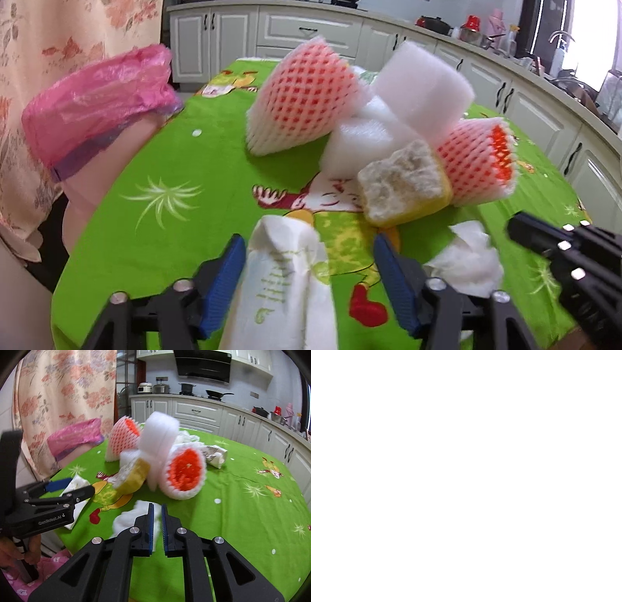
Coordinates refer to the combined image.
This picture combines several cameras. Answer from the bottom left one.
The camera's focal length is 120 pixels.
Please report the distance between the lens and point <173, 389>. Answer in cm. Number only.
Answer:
178.3
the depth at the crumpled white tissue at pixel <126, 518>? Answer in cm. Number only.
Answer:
13.2
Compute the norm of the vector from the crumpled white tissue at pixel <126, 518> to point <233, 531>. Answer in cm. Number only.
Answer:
16.0
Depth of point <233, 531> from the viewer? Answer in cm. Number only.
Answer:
14.5
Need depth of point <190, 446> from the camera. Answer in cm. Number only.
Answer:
15.0
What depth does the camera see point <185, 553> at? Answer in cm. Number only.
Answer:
5.9
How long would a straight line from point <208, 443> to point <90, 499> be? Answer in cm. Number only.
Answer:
39.8
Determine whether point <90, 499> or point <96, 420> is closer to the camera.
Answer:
point <90, 499>
